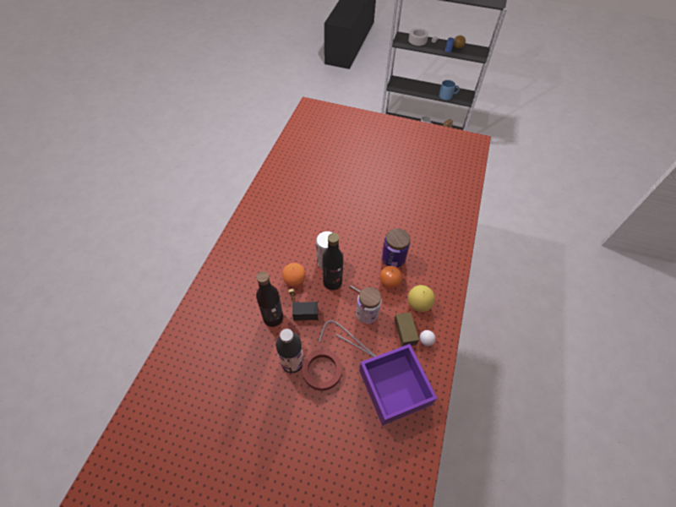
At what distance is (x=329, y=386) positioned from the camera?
1.069 m

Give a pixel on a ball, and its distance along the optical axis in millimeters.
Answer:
(427, 338), 1131 millimeters

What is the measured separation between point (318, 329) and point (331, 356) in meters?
0.097

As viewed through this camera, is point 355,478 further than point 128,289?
No

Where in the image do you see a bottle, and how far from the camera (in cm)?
[269,301], 106.6 cm

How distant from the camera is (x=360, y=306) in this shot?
44.42 inches

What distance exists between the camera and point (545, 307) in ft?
7.485

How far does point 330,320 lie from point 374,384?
0.710 feet

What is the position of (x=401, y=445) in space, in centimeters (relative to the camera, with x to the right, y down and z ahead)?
(15.7, 47.2, 101.5)

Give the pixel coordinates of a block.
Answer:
(406, 329)

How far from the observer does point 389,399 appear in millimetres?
1074

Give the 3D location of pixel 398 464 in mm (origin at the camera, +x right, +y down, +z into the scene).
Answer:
(145, 506, 992)

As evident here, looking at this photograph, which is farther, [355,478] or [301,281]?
[301,281]

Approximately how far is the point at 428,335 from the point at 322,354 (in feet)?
0.969

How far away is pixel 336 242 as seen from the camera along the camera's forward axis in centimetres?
108.2

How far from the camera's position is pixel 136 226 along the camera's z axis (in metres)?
2.545

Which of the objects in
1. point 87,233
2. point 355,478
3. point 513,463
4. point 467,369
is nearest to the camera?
point 355,478

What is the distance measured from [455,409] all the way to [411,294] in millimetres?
1057

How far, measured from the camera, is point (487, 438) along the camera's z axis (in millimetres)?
1898

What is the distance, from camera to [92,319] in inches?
86.36
